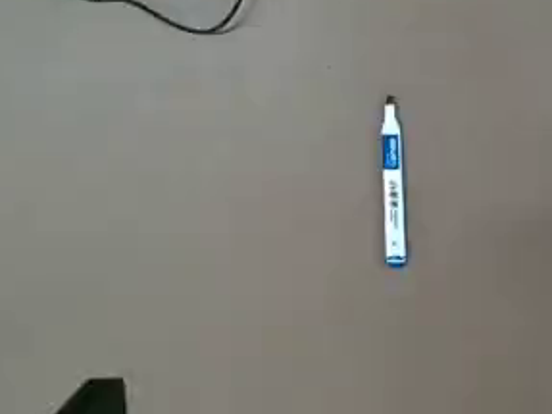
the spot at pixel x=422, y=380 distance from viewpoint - 618 mm
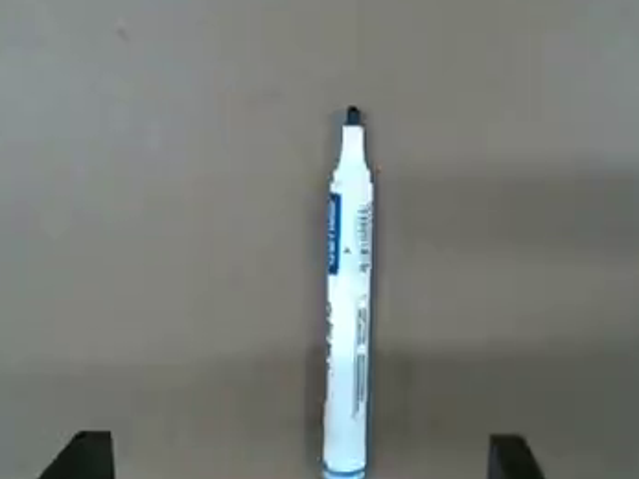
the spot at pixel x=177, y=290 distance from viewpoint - 263 mm
